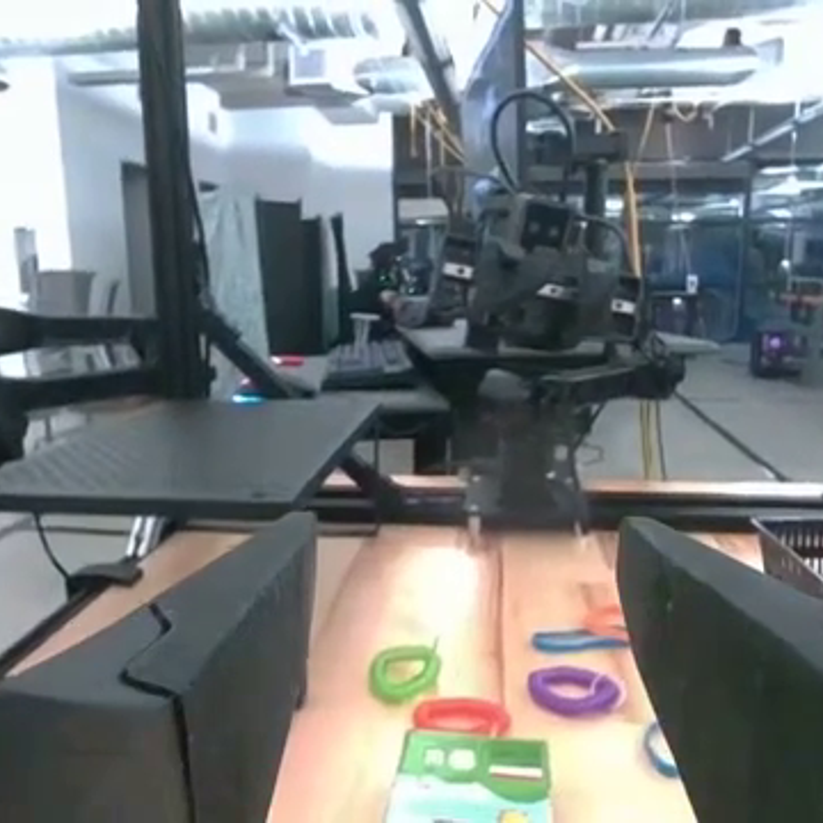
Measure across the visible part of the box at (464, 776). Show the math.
Real size ≈ 7.3 cm
Endpoints: (396, 776), (549, 776)
Apparent size = 549 − 396 = 153 px
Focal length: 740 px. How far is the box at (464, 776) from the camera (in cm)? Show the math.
Distance from the camera = focal length × real size / apparent size = 740 × 7.3 / 153 = 35.3 cm
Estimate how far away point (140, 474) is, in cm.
47.9
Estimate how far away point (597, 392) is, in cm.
80.7
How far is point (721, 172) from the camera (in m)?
5.023
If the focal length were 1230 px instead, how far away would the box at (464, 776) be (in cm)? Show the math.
Distance from the camera = focal length × real size / apparent size = 1230 × 7.3 / 153 = 58.7 cm
